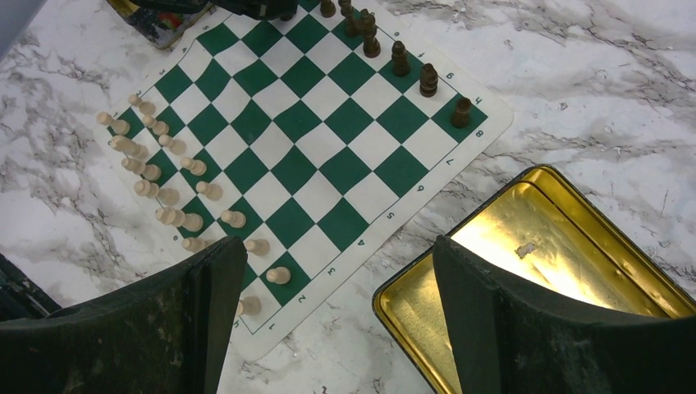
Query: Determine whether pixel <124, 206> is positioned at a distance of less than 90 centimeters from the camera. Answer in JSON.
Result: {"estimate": true}
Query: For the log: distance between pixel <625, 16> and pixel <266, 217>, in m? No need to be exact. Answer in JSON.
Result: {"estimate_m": 0.38}
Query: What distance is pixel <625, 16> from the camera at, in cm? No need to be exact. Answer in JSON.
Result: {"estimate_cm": 32}
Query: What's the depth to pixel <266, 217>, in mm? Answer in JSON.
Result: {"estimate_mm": 347}
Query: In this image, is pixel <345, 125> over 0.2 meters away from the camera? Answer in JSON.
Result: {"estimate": true}
